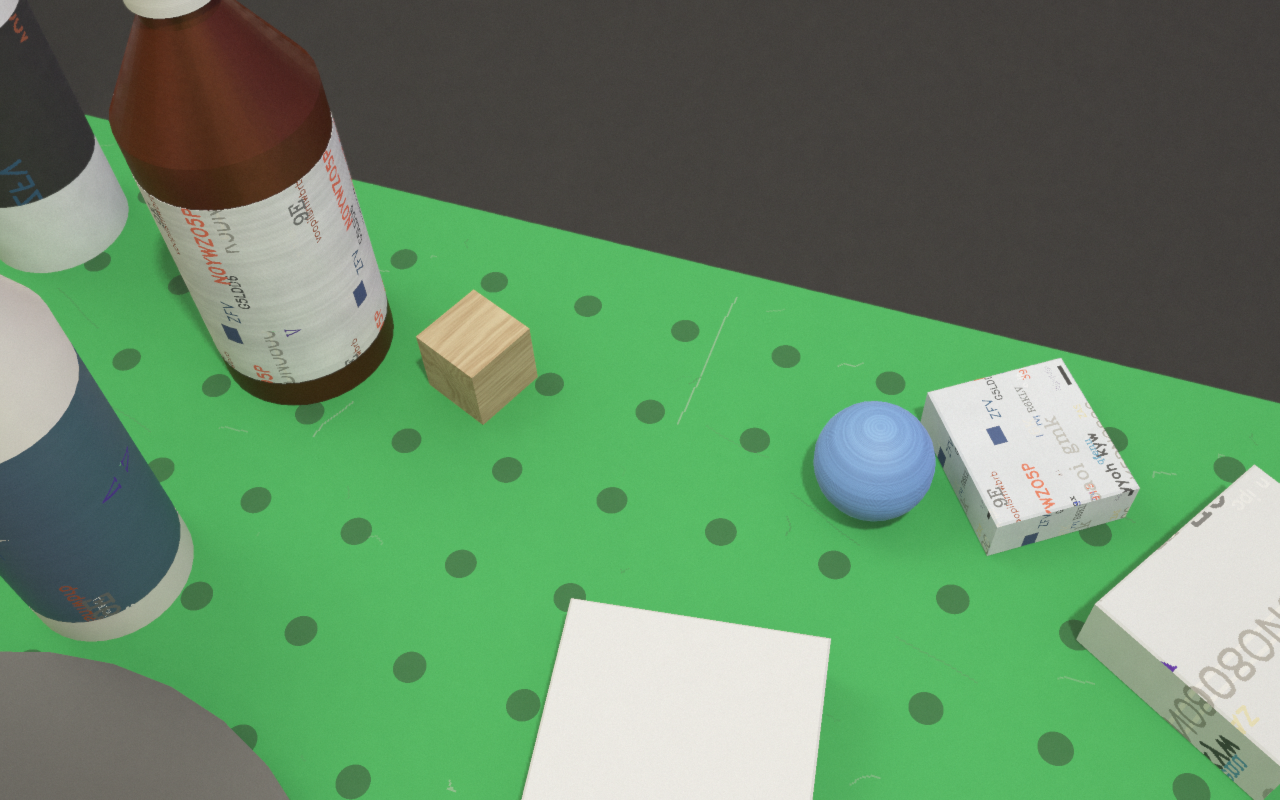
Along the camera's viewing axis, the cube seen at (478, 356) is 48.9 centimeters out.
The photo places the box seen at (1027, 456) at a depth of 46.4 centimeters.
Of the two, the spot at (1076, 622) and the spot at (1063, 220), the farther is the spot at (1063, 220).
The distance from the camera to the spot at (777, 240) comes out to 140.6 centimeters.
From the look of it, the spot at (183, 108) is 40.5 centimeters from the camera.
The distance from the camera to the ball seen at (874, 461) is 44.4 centimeters.
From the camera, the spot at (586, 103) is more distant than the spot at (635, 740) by 114.6 centimeters.
